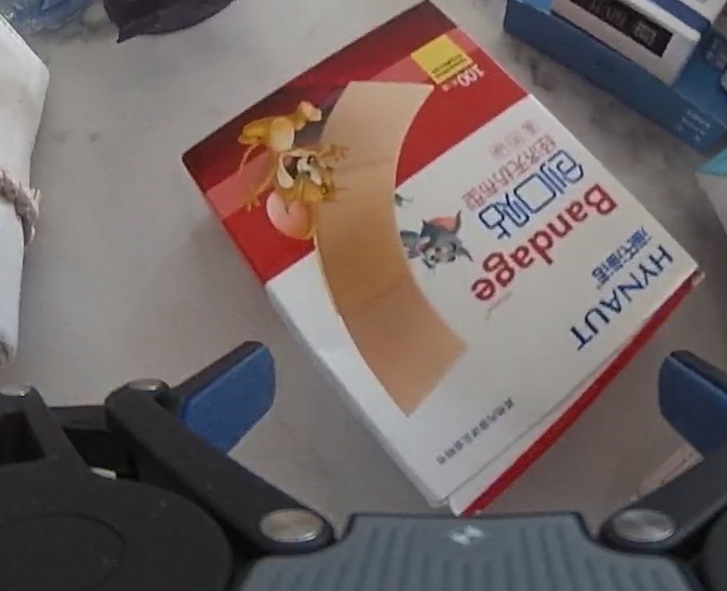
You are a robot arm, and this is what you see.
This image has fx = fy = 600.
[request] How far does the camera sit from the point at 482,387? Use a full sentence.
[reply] The point at 482,387 sits 6.0 inches from the camera.
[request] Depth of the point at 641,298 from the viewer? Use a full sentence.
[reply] In this image, the depth of the point at 641,298 is roughly 5.9 inches.
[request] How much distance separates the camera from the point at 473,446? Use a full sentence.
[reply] The estimated depth of the point at 473,446 from the camera is 5.8 inches.
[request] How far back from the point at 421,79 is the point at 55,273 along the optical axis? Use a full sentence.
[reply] With the point at 421,79 set to zero depth, the point at 55,273 sits at 1.7 inches.
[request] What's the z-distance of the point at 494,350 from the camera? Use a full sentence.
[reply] The z-distance from the camera to the point at 494,350 is 6.0 inches.
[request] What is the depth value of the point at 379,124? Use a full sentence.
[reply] The distance between the lens and the point at 379,124 is 6.8 inches.
